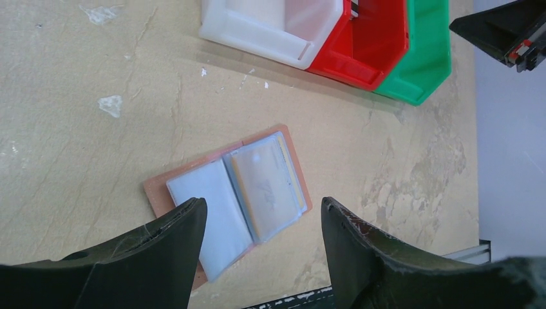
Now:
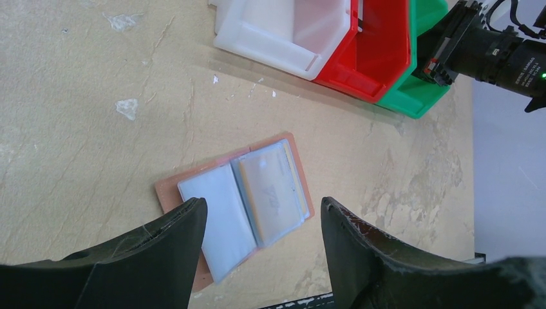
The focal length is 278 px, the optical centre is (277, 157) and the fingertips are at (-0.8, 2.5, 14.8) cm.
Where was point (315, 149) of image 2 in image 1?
[312, 141]
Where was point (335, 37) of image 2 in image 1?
[328, 23]
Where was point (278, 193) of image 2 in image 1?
[273, 188]
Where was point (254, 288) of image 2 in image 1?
[252, 284]
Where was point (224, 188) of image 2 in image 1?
[216, 185]
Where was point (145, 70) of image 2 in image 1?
[128, 65]
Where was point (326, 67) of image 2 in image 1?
[319, 55]
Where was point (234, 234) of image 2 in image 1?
[229, 230]
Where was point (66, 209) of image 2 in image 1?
[51, 212]
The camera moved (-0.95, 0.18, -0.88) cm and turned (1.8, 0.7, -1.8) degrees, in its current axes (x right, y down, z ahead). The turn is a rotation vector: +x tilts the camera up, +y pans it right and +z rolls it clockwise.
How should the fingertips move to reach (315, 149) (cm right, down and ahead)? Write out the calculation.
In image 1: (312, 141)
Lens distortion: small
Corrected for the turn = (312, 141) rotated by (-1.8, -0.7, 1.8) degrees = (309, 151)
Parallax in x = 309 - 315 = -6 px, too small to triangulate
Estimated depth ~ 34.6 cm
Right of the camera = (x - centre x) * depth / focal length = (315 - 277) * 34.6 / 278 = 4.7 cm
Down from the camera = (y - centre y) * depth / focal length = (149 - 157) * 34.6 / 278 = -1.0 cm
Offset = (right, down, depth) - fingertips = (4.7, -1.0, 34.6) - (-0.8, 2.5, 14.8) = (5.5, -3.5, 19.8) cm
Would the fingertips close on that exact spot? no
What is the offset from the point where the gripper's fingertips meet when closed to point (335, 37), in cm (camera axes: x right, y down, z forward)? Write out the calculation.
In image 1: (328, 23)
Lens distortion: small
Corrected for the turn = (328, 23) rotated by (-1.8, -0.7, 1.8) degrees = (328, 35)
Parallax in x = 328 - 335 = -7 px, too small to triangulate
Estimated depth ~ 27.7 cm
Right of the camera = (x - centre x) * depth / focal length = (335 - 277) * 27.7 / 278 = 5.8 cm
Down from the camera = (y - centre y) * depth / focal length = (37 - 157) * 27.7 / 278 = -12.0 cm
Offset = (right, down, depth) - fingertips = (5.8, -12.0, 27.7) - (-0.8, 2.5, 14.8) = (6.6, -14.5, 12.9) cm
Would the fingertips close on that exact spot? no
